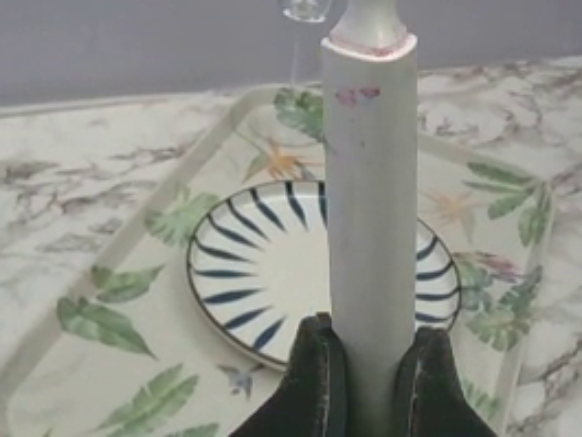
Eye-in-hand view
Q: Along the viewing direction, how far away is the point at (323, 405)? Reply in plain English.
A: The point at (323, 405) sits 4.2 inches from the camera.
Q: Is the point at (183, 113) less than 60 inches from the camera?
A: yes
Q: distance from camera to the point at (106, 3)? Reply in plain English.
A: In this image, the depth of the point at (106, 3) is roughly 29.7 inches.
Q: Distance of the point at (135, 238) relative to the point at (475, 367)? Reply in plain English.
A: Measured point to point, the point at (475, 367) and the point at (135, 238) are 10.6 inches apart.
Q: Any idea how far the point at (192, 174) is from the point at (110, 220)? Reply in plain English.
A: Going straight from the point at (192, 174) to the point at (110, 220) covers 3.3 inches.
Q: what is distance of the point at (192, 174) to the camera
Reply in plain English.
A: The point at (192, 174) appears at a camera distance of 28.8 inches.
Q: What's the distance to the point at (110, 220) from the camera position? Reply in plain English.
A: The image puts the point at (110, 220) at a depth of 26.9 inches.
Q: Compute the depth of the point at (475, 367) in camera coordinates. Reply in plain English.
A: From the lens, the point at (475, 367) is about 23.9 inches away.
